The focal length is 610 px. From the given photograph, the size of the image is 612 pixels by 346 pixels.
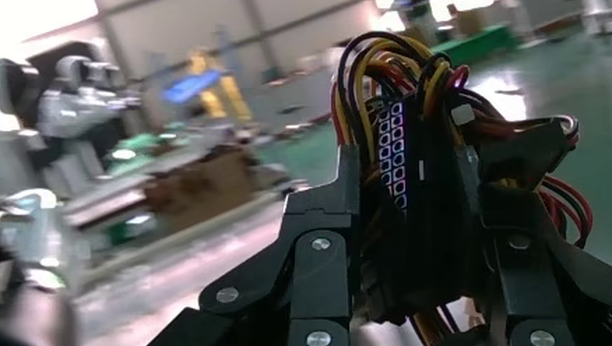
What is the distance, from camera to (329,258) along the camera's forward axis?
0.350ft

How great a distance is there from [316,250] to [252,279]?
13mm

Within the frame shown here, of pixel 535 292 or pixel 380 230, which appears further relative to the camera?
pixel 380 230

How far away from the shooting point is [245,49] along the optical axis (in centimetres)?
663.7

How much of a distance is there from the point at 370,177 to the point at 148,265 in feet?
5.13

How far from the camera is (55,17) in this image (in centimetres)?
626.9

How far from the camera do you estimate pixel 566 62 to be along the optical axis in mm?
5761

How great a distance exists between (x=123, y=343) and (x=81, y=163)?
304.3 cm

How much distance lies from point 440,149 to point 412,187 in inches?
0.44

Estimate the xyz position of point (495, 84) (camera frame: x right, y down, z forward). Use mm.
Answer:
(1934, -904, 6041)

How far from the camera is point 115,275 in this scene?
1.66m

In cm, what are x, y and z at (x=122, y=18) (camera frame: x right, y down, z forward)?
(-186.1, -158.3, 641.1)

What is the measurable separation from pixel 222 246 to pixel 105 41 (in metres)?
5.42

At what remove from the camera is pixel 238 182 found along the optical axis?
2.65m

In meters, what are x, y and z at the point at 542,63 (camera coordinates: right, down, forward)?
(2.452, -1.134, 6.073)

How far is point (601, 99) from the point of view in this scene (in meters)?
4.32

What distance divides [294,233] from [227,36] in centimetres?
668.1

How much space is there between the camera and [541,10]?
672.4 cm

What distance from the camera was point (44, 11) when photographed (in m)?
6.25
